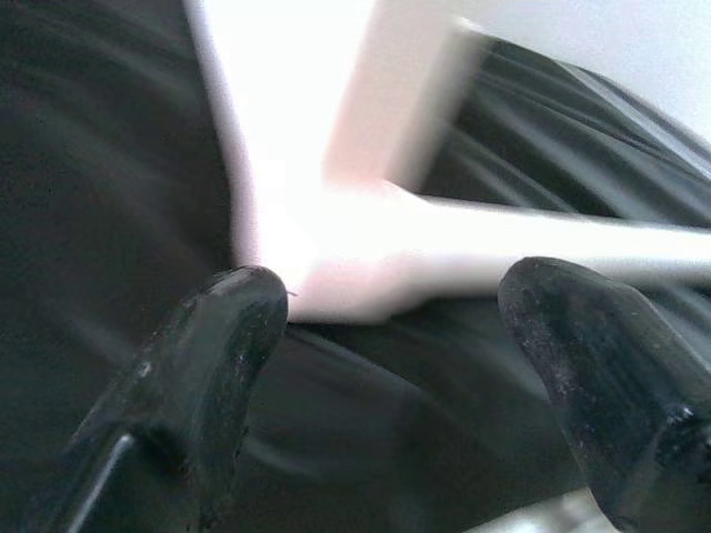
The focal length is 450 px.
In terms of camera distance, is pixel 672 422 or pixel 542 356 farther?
pixel 542 356

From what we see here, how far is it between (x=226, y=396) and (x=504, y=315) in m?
0.063

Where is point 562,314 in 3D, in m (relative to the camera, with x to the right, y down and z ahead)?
(0.036, 0.009, 0.077)

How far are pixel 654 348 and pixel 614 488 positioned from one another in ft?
0.072

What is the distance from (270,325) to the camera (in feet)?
0.296

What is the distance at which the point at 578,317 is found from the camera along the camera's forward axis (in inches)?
2.89

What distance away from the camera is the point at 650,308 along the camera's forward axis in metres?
0.071

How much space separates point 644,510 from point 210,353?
6.5cm

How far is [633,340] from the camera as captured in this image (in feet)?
0.212

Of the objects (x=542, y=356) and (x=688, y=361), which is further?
(x=542, y=356)

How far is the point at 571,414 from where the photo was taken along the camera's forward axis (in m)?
0.075

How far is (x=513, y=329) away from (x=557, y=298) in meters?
0.019

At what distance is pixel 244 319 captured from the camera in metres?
0.076

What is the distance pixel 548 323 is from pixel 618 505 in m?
0.029

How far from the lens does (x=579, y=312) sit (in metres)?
0.074

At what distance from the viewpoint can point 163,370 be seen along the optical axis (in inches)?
2.41

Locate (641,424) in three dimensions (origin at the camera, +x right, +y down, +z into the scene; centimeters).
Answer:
(3.8, 2.2, 6.0)

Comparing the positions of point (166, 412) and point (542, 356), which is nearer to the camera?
point (166, 412)

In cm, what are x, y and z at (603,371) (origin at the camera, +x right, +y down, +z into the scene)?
(3.7, 1.6, 6.6)

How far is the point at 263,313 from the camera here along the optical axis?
8.6cm
